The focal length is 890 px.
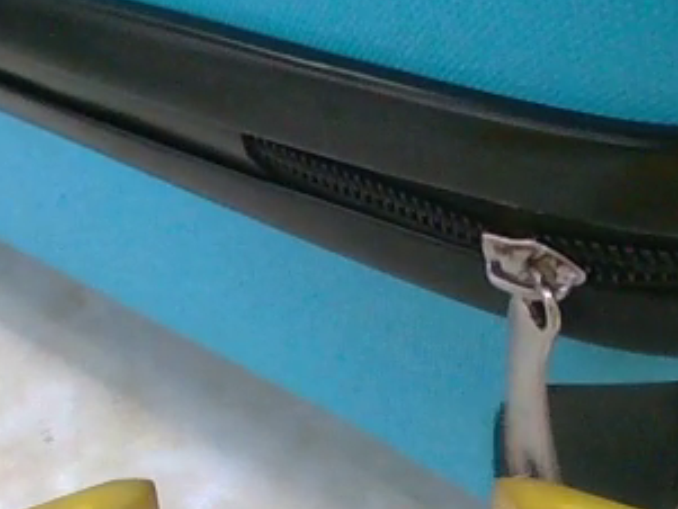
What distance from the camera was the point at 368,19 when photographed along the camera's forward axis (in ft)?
0.303

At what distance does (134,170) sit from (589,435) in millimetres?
86

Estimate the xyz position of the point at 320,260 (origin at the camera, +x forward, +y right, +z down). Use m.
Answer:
(0.137, -0.003, 0.001)

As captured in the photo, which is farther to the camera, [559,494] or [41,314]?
[41,314]

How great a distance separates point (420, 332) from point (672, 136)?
0.061 m

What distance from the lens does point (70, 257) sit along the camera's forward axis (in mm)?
208

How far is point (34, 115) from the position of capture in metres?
0.146

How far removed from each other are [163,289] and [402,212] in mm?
92

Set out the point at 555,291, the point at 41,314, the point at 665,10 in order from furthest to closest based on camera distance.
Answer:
the point at 41,314
the point at 555,291
the point at 665,10

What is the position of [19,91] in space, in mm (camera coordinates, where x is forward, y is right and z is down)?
(144, -53, -27)

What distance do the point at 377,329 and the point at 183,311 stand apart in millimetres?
60

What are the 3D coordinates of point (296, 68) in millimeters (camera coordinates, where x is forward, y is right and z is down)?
(99, -5, -21)

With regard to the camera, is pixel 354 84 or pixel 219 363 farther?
pixel 219 363

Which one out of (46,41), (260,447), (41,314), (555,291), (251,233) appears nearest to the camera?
(555,291)

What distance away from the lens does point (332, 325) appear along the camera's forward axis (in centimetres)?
15.2

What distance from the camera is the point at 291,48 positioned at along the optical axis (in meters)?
0.100

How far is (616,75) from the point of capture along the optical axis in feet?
0.270

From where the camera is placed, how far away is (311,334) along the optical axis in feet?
0.525

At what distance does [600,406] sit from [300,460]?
0.098 metres

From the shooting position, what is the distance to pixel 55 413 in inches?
8.93

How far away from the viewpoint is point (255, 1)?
0.100 metres

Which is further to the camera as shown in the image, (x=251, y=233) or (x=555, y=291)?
(x=251, y=233)
